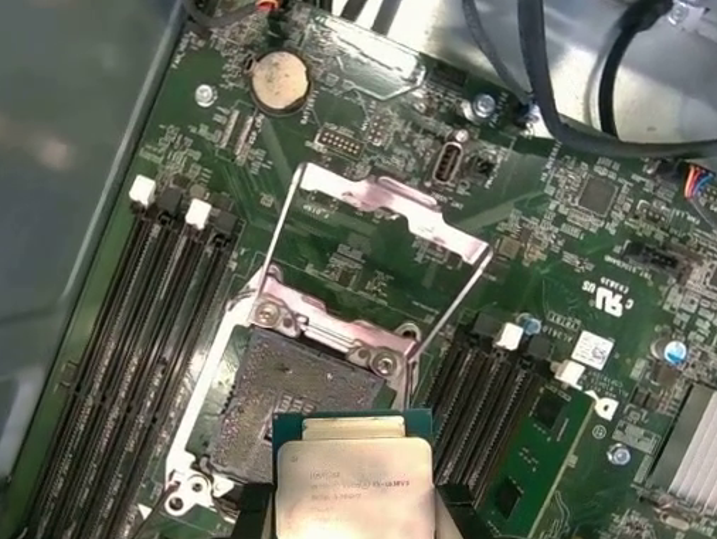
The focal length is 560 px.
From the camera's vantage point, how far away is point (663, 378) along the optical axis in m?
0.21

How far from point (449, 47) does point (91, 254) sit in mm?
155

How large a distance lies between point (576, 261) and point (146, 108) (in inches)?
6.58

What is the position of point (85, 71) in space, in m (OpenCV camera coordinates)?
(-0.076, -0.055, 0.154)

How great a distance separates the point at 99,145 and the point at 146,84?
0.03 metres

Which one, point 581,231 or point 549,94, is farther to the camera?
point 581,231

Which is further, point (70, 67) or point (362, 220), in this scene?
point (362, 220)

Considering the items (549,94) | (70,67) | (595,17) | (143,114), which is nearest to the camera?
(70,67)

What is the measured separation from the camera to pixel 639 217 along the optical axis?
21.4 cm

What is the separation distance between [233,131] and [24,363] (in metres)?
0.11

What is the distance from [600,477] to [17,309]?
0.21 meters

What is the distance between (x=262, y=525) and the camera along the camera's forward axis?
0.404 feet

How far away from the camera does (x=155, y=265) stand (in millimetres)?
200

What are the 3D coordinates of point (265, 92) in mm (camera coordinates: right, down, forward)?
(-33, -62, 198)

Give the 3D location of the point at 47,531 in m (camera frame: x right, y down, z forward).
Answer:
(-0.118, 0.099, 0.202)

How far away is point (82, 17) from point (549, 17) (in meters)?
0.17

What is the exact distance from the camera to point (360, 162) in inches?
8.15

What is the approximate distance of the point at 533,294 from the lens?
0.21 meters

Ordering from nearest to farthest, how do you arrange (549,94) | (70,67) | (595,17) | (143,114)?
(70,67) → (549,94) → (143,114) → (595,17)

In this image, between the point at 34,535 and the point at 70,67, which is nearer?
the point at 70,67

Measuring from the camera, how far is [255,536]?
0.12m

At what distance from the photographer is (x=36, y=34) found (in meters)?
0.13

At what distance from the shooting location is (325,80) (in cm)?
20.5
